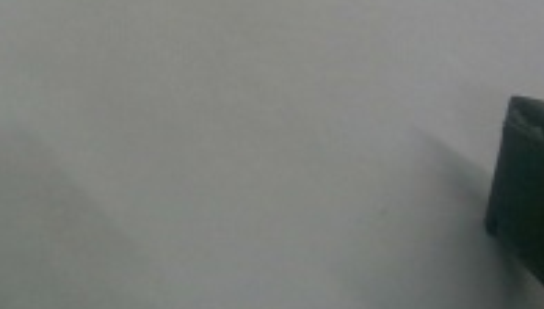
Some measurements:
(1) What's the 3D distance the point at (147, 260) to the point at (335, 23)?
Solution: 0.058 meters
(2) What's the 3D distance the point at (349, 288) to the point at (84, 238)?
Solution: 0.043 meters
(3) What's the 3D distance the point at (374, 117) to the point at (180, 81)?
Solution: 0.036 meters
(4) Could you estimate how far the point at (335, 23) is from the camera?
Solution: 0.120 meters
